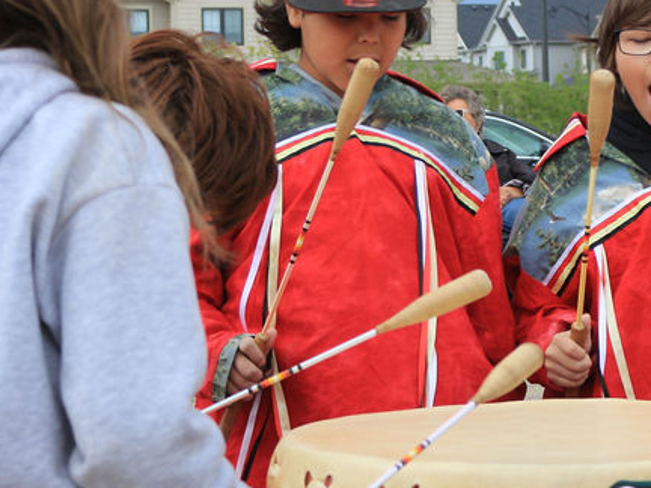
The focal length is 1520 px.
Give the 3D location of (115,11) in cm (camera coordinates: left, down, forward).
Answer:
(22, -24, 161)

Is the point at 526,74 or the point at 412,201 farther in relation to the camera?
the point at 526,74

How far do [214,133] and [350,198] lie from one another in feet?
2.89

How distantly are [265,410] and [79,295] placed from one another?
1725mm

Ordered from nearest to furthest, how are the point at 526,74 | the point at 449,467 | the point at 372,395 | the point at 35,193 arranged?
the point at 35,193 < the point at 449,467 < the point at 372,395 < the point at 526,74

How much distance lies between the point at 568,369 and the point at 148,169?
178cm

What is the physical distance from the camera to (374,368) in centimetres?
311

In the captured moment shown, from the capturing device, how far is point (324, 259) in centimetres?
315

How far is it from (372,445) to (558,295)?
1047 millimetres

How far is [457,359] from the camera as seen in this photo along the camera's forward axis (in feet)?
10.2

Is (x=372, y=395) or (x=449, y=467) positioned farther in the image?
(x=372, y=395)

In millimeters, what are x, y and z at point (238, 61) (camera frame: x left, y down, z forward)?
(139, -294, 2447)

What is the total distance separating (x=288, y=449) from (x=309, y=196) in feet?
2.77

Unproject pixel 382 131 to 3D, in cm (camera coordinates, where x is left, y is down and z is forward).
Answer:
(-12, -24, 327)

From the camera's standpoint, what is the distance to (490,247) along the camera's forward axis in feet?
10.8

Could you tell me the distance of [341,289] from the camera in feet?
10.2

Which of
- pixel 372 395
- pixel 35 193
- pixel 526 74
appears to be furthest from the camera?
pixel 526 74

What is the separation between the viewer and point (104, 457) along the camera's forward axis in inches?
56.2

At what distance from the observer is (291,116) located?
3234mm

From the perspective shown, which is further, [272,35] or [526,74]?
[526,74]

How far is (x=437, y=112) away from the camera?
335 cm

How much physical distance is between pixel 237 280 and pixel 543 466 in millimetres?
1121

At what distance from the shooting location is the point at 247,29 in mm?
34994
